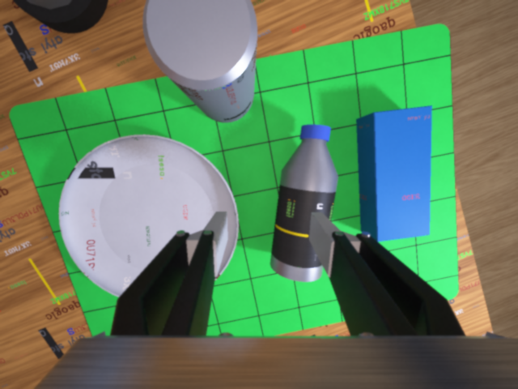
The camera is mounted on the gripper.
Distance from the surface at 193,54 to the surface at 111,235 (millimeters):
238
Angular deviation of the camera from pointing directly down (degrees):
10
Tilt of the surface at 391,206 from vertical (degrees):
90
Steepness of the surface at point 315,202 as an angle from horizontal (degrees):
3
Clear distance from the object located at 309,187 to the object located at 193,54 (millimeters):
58
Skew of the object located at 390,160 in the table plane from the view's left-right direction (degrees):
83
